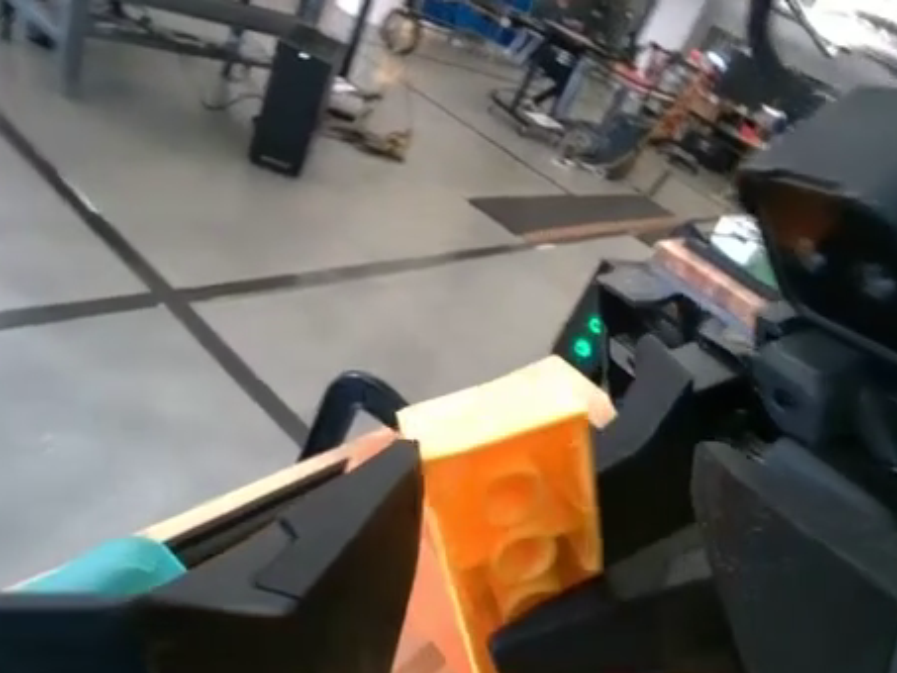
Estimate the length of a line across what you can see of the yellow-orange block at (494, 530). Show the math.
True size ≈ 3.3 cm
Edge pixels: (434, 550), (594, 499)
Size in the image = √((594 - 434)² + (550 - 499)²) = 168 px
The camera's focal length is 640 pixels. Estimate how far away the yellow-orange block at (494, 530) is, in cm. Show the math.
Distance from the camera = focal length × true size / size in the image = 640 × 3.3 / 168 = 12.6 cm
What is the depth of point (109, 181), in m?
2.401
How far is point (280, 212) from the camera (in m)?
2.794
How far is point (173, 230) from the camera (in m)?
2.309
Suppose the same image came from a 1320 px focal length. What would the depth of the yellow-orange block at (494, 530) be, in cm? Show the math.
Distance from the camera = focal length × true size / size in the image = 1320 × 3.3 / 168 = 25.9 cm
